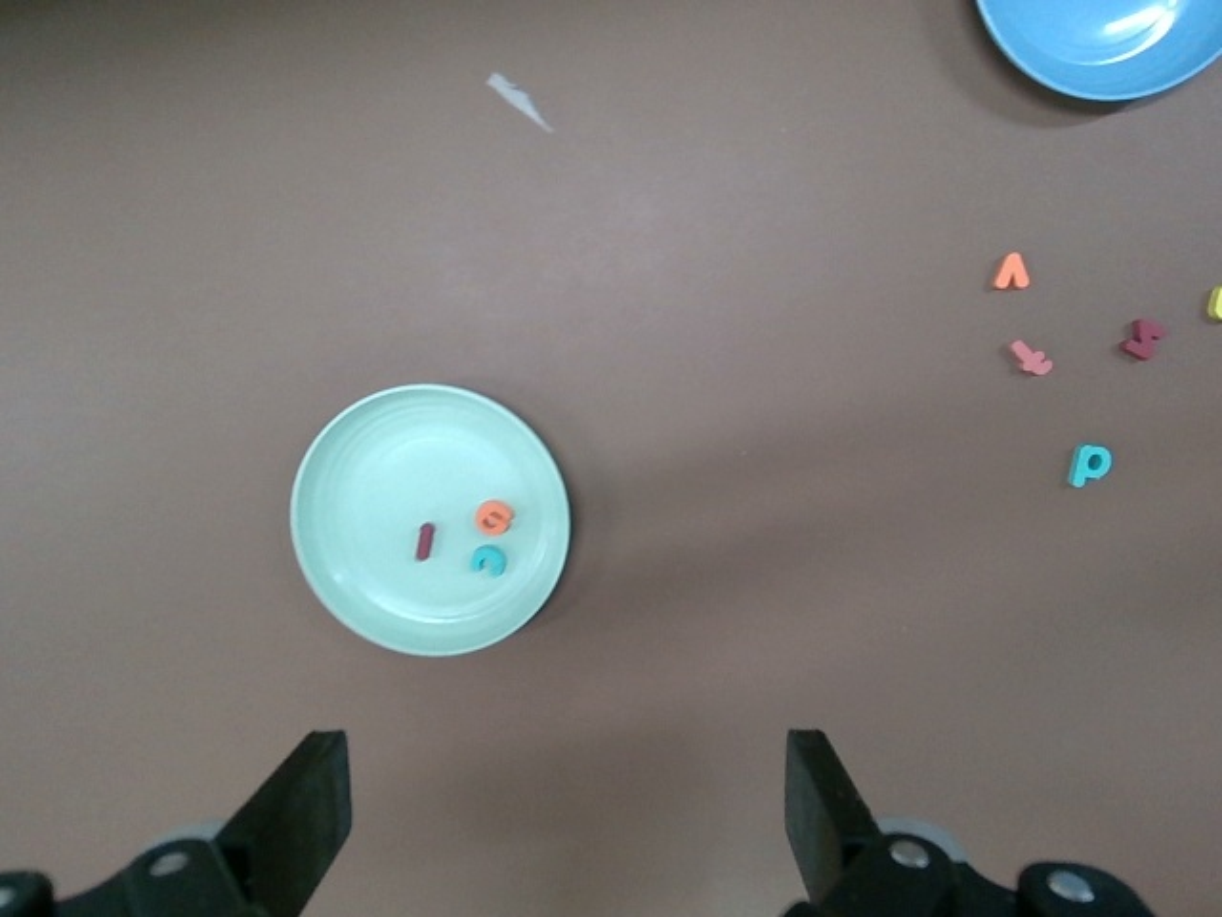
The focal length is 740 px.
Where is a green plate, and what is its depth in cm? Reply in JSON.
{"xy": [413, 457], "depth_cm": 53.5}
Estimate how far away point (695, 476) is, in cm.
54.4
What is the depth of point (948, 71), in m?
0.499
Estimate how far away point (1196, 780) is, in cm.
58.6
